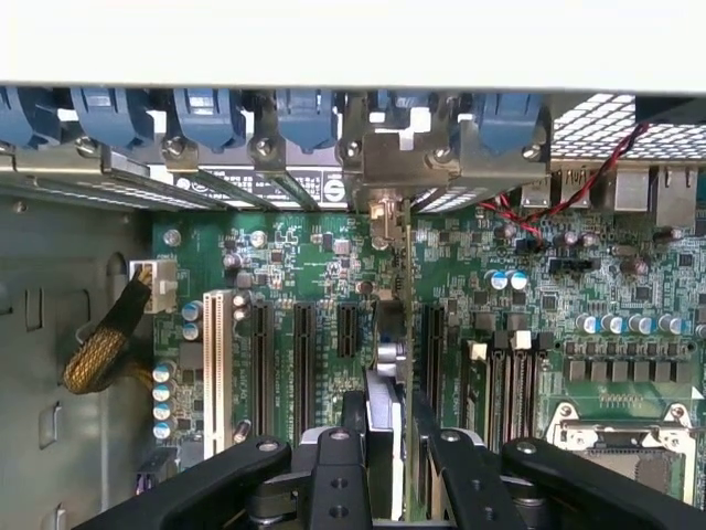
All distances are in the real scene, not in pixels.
* **the spot at 83,407 to the spot at 360,460 straight line:** 5.2 in.
* **the spot at 23,57 distance to camera:** 2.2 in.
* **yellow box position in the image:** Yellow box not visible.
* **green motherboard (x, y):** 298,254
